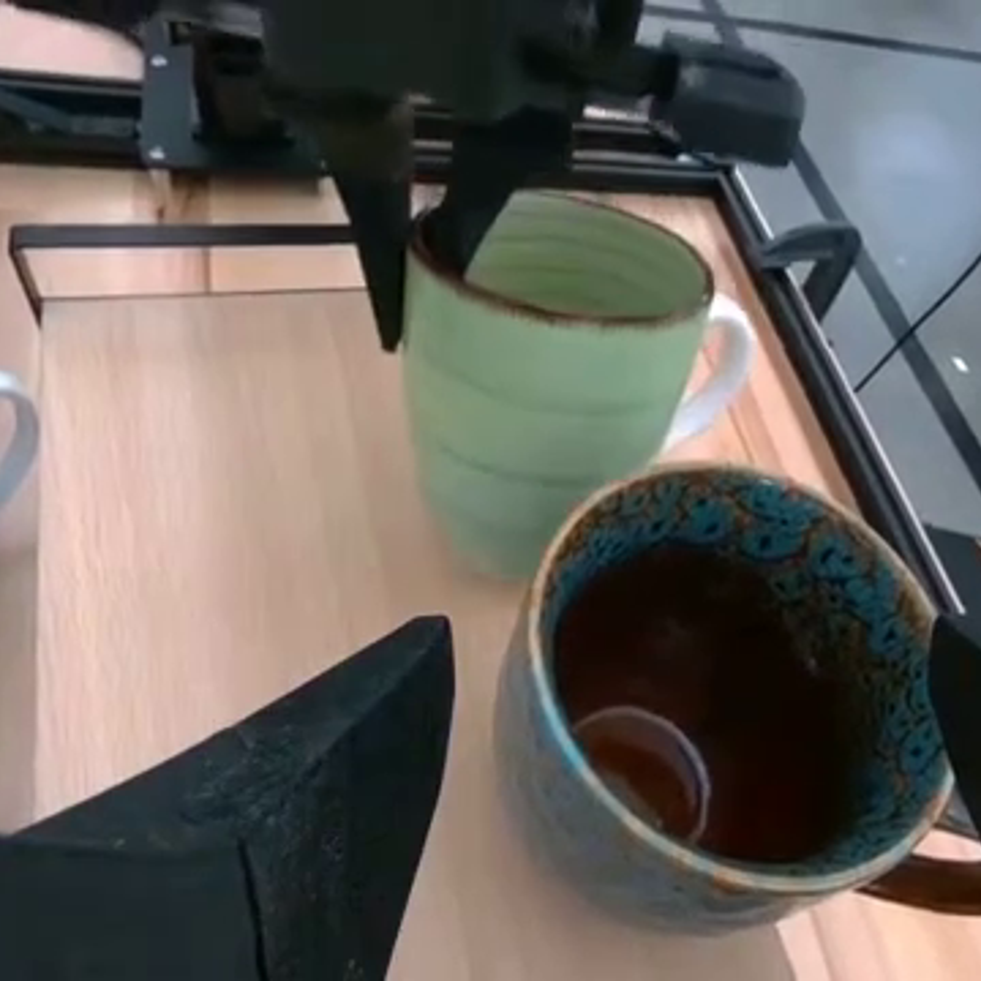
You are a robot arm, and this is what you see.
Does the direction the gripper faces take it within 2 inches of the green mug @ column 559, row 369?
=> yep
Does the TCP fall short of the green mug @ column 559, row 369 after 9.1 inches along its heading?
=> nope
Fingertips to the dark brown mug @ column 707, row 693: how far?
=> 6.6 inches
